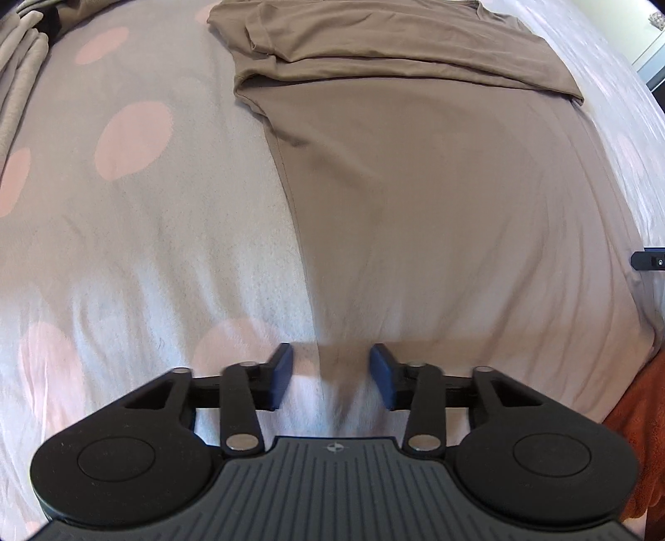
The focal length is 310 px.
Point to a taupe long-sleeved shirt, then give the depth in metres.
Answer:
(436,187), 0.189 metres

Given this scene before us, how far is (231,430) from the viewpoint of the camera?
2.53 inches

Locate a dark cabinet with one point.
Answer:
[659,91]

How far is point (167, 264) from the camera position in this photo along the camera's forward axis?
0.518 ft

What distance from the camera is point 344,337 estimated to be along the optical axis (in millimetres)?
162

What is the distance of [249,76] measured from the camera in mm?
185

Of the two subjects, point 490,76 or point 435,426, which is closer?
point 435,426

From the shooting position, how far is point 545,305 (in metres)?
0.187

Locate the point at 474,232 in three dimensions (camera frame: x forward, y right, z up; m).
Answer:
(0.186, 0.092, 0.030)

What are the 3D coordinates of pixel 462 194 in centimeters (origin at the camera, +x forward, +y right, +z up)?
(19.1, 8.7, 5.7)

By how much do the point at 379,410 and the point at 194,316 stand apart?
0.112 meters

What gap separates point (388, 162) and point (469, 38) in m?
0.233

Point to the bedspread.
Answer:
[124, 208]

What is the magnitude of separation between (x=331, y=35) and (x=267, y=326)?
0.793ft

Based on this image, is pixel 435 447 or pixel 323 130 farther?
pixel 323 130

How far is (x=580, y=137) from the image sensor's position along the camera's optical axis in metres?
0.240

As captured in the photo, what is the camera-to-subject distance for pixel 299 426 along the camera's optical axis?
0.149m

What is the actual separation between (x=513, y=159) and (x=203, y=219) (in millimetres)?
235

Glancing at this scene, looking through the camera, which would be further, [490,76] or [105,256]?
[490,76]

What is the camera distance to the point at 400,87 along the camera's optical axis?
0.680 ft
